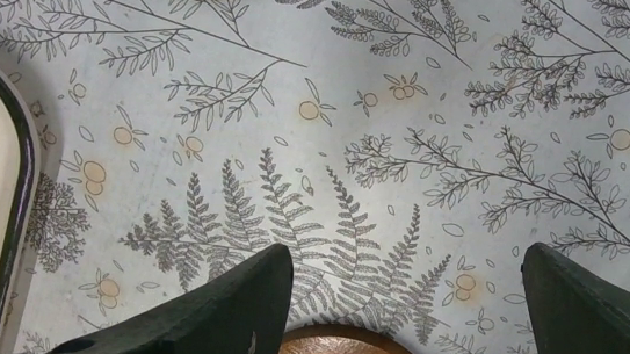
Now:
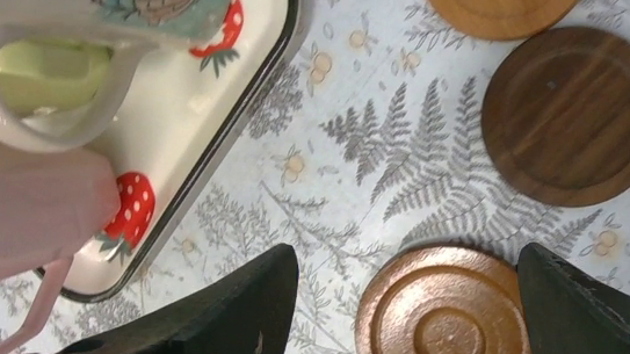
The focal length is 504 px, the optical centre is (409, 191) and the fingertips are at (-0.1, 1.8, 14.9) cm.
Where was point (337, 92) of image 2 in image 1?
[123, 200]
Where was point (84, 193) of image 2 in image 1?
out of view
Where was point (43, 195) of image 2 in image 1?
out of view
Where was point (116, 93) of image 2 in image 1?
out of view
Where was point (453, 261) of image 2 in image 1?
[311, 351]
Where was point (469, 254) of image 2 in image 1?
[325, 340]
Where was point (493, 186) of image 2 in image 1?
[329, 258]
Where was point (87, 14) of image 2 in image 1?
out of view
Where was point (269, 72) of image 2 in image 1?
[31, 192]
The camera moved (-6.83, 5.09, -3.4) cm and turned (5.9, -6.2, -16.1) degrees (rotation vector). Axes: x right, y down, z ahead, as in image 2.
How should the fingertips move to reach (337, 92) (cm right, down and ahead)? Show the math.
Same point in image 1: (123, 200)
Lens distortion: small
Without the rotation = (123, 200) rotated by (-5.9, 6.2, 16.1) degrees = (192, 181)
Parallax in x = 192 − 337 = -145 px
Pixels from centre = 192 − 409 = -217 px
Depth = (focal length × move right − pixels from centre × move ahead) ÷ parallax = (504 × (-6.83) − (-217) × (-3.4)) ÷ (-145) = (-3442.32 − 737.8) ÷ (-145) = -4180.12 ÷ (-145) = 28.8 cm
Right of the camera = (x − centre x) × depth ÷ focal length = (337 − 409) × 28.8 ÷ 504 = -4.1 cm
Down from the camera = (y − centre y) × depth ÷ focal length = (92 − 191) × 28.8 ÷ 504 = -5.7 cm
From the fingertips = (right, down, depth) − fingertips = (-4.1, -5.7, 28.8) − (-0.1, 1.8, 14.9) = (-4.0, -7.5, 13.9) cm
Between the fingers? no
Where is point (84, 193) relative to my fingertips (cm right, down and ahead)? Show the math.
Same point in image 1: out of view, so can't triangulate
Depth by eye ≈ 28.7 cm
Right of the camera ≈ -18.8 cm
Down from the camera ≈ 0.1 cm
From the fingertips = (right, down, depth) − fingertips = (-18.8, 0.1, 28.7) − (-0.1, 1.8, 14.9) = (-18.7, -1.7, 13.8) cm
Between the fingers? no
